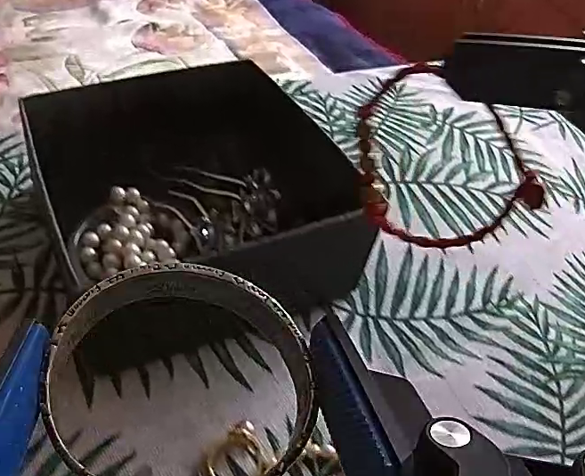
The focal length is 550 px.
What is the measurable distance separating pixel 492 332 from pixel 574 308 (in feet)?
0.208

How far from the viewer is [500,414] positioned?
225mm

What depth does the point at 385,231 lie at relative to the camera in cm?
27.5

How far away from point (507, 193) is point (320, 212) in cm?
15.4

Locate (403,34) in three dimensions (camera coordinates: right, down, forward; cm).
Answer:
(38.5, -65.0, 168.9)

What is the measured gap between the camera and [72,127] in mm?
252

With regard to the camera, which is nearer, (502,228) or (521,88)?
(521,88)

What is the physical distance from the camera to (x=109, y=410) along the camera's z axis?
0.644ft

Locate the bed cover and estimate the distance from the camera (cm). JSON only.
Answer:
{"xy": [540, 341], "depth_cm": 25.7}

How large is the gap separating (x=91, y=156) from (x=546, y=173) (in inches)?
12.12

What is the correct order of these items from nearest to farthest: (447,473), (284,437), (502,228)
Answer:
(447,473) < (284,437) < (502,228)

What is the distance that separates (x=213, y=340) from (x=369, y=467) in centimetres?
14.8

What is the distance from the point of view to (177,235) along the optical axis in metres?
0.251

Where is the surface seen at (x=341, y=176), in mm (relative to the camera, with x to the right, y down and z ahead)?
(22, -26, 240)

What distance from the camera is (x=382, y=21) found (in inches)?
68.54

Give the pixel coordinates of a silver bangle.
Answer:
(85, 439)

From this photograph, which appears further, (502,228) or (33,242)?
(502,228)

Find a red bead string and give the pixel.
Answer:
(459,239)

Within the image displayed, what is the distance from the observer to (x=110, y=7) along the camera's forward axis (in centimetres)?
112.5

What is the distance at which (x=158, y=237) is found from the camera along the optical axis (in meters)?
0.249

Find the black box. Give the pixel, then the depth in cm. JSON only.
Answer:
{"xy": [326, 252], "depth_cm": 21.9}
